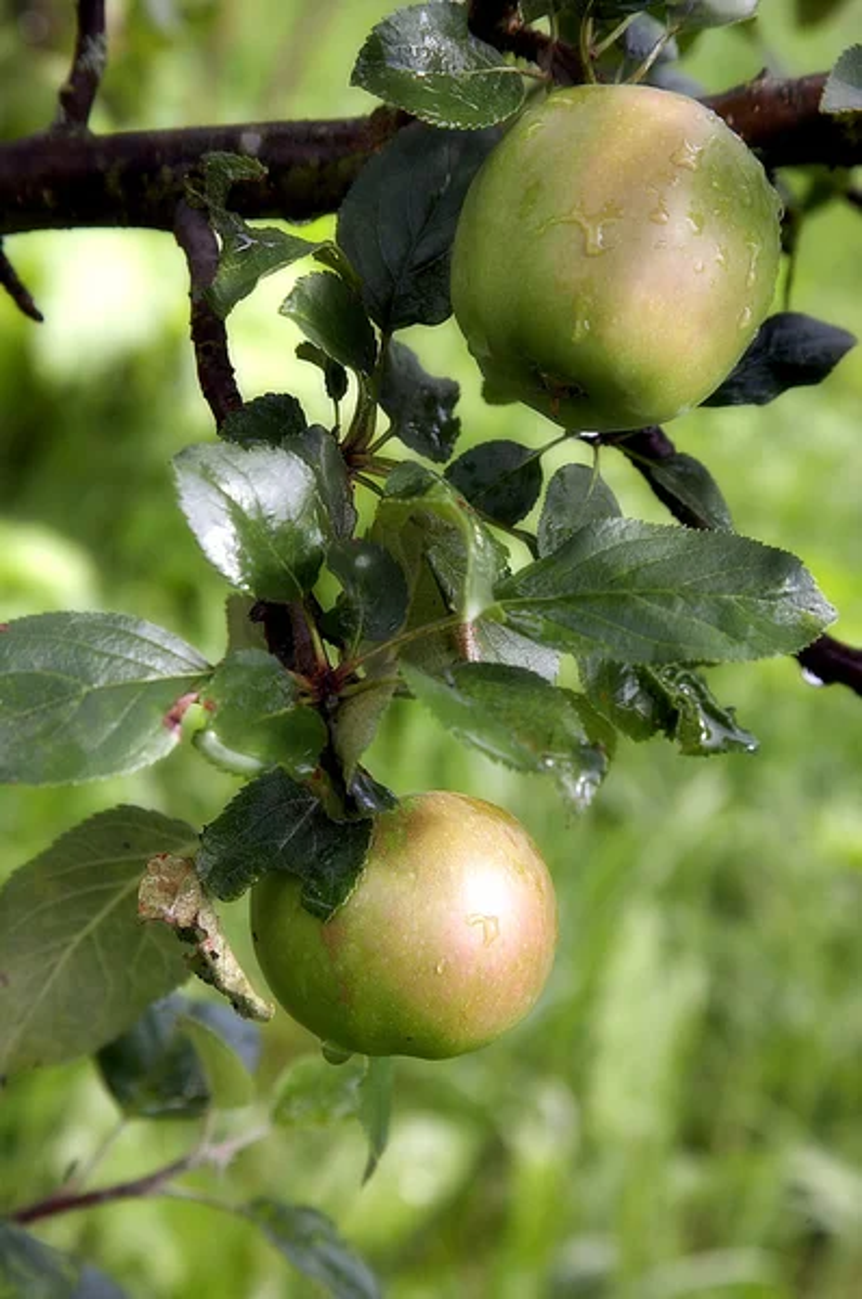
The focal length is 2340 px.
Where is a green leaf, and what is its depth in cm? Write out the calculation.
Pixel: (665, 594)
Edges: (501, 589), (830, 607)
Size in pixels = sqrt((830 - 501)^2 + (607 - 589)^2) = 329 px
Real size: about 6.6 cm
Depth = focal length * real size / size in pixels = 2340 * 6.6 / 329 = 46.9 cm
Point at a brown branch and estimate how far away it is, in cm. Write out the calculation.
Pixel: (204, 315)
Edges: (183, 200), (219, 427)
Size in pixels = sqrt((219 - 183)^2 + (427 - 200)^2) = 230 px
Real size: about 5.1 cm
Depth = focal length * real size / size in pixels = 2340 * 5.1 / 230 = 51.9 cm
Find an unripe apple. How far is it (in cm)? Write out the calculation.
Pixel: (614, 256)
Edges: (544, 412), (687, 100)
Size in pixels = sqrt((687 - 544)^2 + (412 - 100)^2) = 343 px
Real size: about 7.1 cm
Depth = focal length * real size / size in pixels = 2340 * 7.1 / 343 = 48.4 cm
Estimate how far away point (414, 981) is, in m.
0.486
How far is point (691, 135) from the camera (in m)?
0.492
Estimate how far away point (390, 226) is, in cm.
52.8
